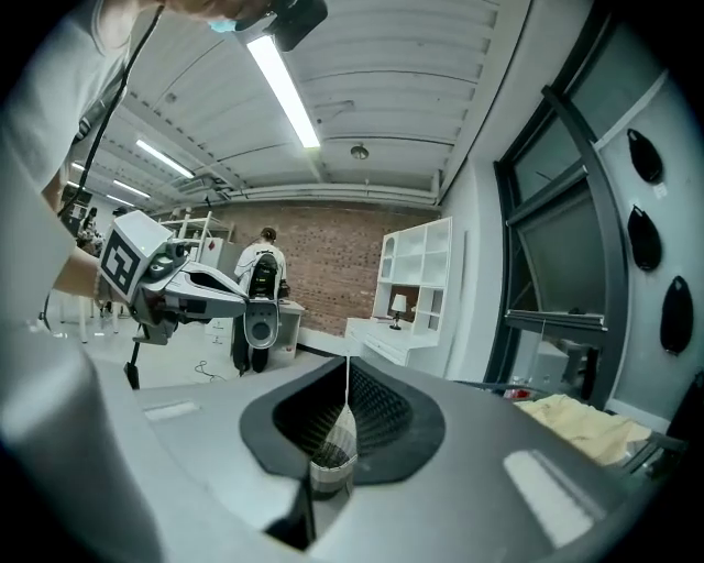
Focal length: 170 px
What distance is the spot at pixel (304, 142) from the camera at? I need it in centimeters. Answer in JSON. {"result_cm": 144.0}
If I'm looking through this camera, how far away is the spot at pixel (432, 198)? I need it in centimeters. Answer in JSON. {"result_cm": 201.4}
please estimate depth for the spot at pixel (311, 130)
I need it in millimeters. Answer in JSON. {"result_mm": 1283}
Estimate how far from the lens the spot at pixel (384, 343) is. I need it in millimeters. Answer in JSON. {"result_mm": 1294}
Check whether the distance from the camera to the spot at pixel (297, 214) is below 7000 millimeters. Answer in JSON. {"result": true}
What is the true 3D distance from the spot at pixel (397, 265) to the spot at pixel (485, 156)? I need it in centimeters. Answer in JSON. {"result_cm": 152.1}
